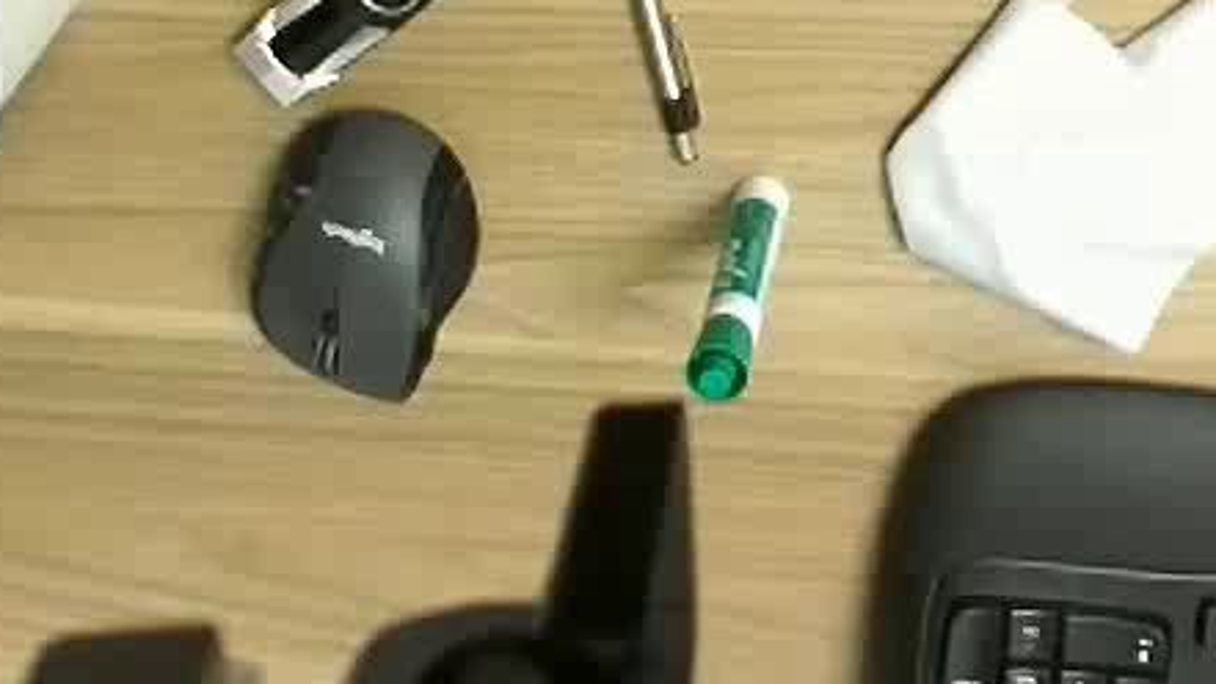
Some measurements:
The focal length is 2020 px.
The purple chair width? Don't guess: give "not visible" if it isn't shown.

not visible

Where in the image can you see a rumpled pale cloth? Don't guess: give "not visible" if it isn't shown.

[1090, 172]

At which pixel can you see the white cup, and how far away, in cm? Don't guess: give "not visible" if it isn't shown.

not visible

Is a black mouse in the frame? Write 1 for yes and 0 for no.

1

